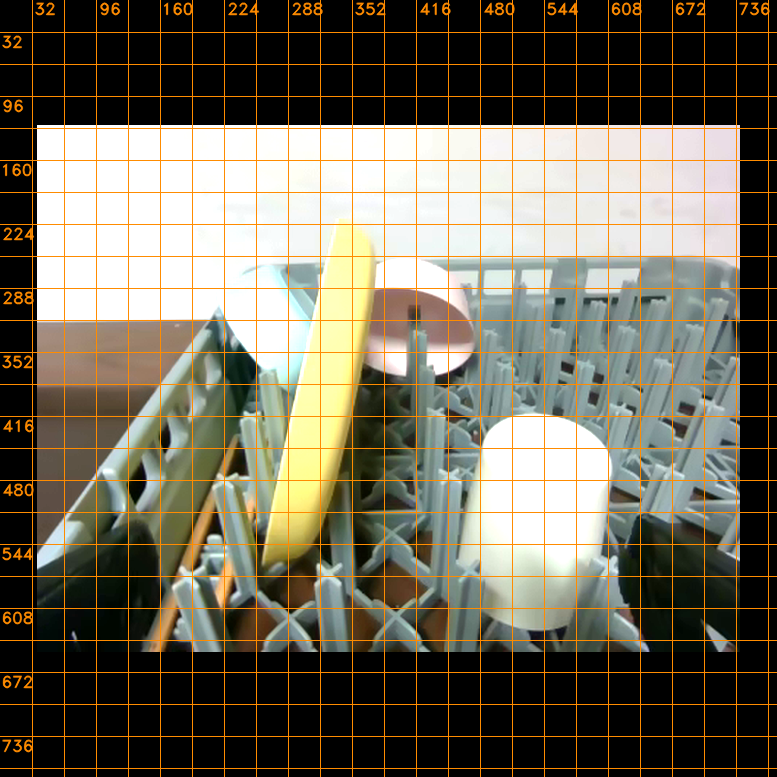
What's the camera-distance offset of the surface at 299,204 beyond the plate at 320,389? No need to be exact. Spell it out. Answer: fourteen inches
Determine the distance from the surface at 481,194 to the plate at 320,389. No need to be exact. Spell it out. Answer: seventeen inches
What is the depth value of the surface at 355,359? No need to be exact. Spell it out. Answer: seven inches
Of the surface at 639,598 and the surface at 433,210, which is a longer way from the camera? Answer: the surface at 433,210
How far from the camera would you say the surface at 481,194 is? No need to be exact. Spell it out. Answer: twenty-one inches
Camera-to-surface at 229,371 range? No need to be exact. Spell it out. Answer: fifteen inches
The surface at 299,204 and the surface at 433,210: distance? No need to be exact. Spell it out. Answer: six inches
